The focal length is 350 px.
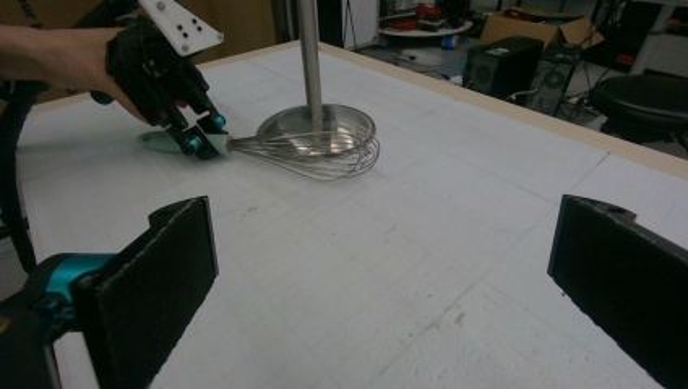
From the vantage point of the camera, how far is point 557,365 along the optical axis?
0.673ft

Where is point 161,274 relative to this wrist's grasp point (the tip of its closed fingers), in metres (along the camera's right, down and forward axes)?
(-0.044, 0.009, -0.045)

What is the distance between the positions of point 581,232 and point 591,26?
8.722 feet

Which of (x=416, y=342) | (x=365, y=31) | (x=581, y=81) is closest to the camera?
(x=416, y=342)

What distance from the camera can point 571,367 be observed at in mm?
204

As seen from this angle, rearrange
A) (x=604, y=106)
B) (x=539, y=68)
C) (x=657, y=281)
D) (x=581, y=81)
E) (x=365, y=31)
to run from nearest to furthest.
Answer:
(x=657, y=281) < (x=604, y=106) < (x=539, y=68) < (x=581, y=81) < (x=365, y=31)

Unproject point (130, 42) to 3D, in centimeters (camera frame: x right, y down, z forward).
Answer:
(-18.9, -13.4, 31.0)

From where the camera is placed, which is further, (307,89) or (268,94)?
(268,94)

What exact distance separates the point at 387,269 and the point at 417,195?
96mm

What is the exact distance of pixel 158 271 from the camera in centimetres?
6.6

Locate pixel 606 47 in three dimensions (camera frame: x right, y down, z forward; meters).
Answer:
(1.712, -0.956, 2.285)

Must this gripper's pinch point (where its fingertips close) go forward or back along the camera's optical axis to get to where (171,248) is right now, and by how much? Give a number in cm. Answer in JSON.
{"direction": "back", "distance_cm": 4.1}

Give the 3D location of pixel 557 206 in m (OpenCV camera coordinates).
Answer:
(0.192, 0.011, 0.315)

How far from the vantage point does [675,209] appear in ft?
1.006

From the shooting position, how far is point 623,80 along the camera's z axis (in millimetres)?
1082

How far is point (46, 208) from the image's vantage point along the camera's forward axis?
337 mm

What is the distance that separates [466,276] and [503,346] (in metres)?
0.055

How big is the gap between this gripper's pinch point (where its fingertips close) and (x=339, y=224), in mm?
195

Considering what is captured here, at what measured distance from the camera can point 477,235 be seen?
0.290 meters

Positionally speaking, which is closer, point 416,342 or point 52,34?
point 416,342

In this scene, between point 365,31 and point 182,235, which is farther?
point 365,31

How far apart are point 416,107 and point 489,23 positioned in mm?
2390

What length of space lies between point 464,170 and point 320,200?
0.502 ft

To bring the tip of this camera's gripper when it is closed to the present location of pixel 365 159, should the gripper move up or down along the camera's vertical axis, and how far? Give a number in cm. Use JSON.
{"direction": "up", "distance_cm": 4.4}

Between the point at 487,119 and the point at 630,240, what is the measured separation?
42.1cm

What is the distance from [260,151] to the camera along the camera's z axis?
0.399 metres

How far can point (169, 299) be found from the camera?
0.070 meters
